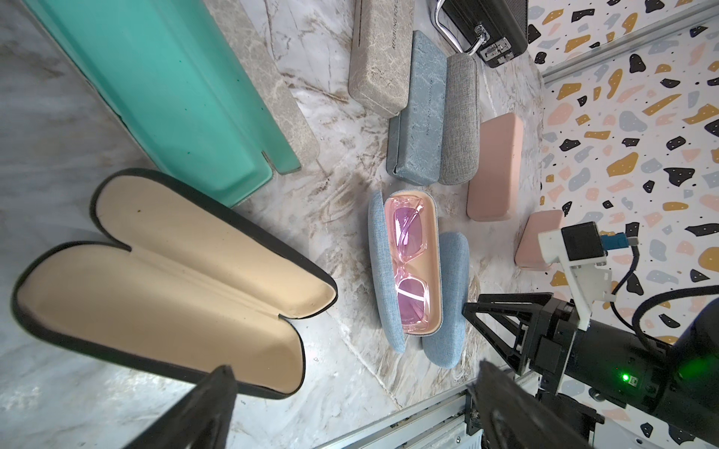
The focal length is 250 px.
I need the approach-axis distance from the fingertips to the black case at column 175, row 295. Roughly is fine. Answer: 7cm
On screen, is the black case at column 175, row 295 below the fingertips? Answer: no
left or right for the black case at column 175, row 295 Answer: left
